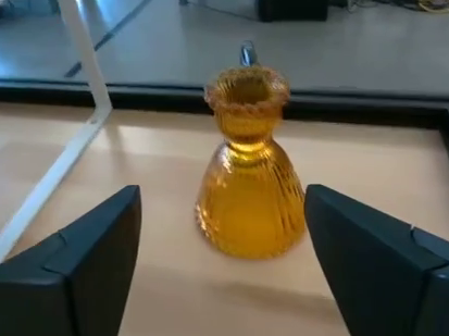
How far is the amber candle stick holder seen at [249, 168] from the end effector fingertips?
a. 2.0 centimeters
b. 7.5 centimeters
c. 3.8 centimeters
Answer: b.
